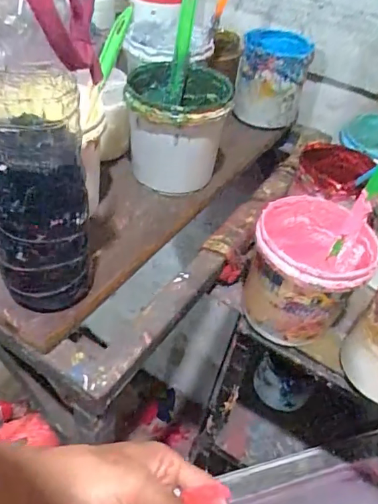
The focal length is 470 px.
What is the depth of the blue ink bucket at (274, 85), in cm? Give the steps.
Opposite edges: (282, 29), (265, 129)
Real size ≈ 16.0 cm
Size in the image = √((282 - 265)² + (129 - 29)²) = 101 px
Distance = focal length × real size / size in the image = 470 × 16.0 / 101 = 74.5 cm
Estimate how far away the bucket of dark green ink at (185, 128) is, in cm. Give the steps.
Opposite edges: (170, 62), (170, 195)
Real size ≈ 17.1 cm
Size in the image = 195 - 62 = 133 px
Distance = focal length × real size / size in the image = 470 × 17.1 / 133 = 60.4 cm
